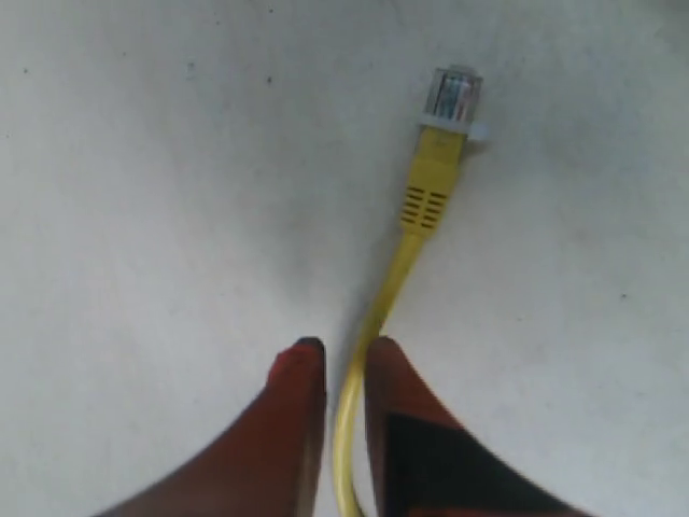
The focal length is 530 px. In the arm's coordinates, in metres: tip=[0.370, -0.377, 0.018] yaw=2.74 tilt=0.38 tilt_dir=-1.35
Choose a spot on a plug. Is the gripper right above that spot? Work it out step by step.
Plug: pixel (454, 96)
Where the gripper would land: (364, 355)
Error right in the picture ≈ 0.021 m
Error up in the picture ≈ 0.065 m
Picture right, in the arm's axes = (cos(yaw), sin(yaw)) = (cos(2.74), sin(2.74)) = (-0.920, 0.391)
Picture up, in the arm's axes = (-sin(yaw), cos(yaw)) = (-0.391, -0.920)
Move = error right × picture right + error up × picture up = 0.021 × (-0.920, 0.391) + 0.065 × (-0.391, -0.920) = (-0.045, -0.052) m
Goal = tip + move = (0.370, -0.377) + (-0.045, -0.052) = (0.325, -0.429) m
Length of the move = √((-0.045)² + (-0.052)²) = 0.069 m
Lined up (within 0.02 m)? 0.069 ≥ 0.02, so no
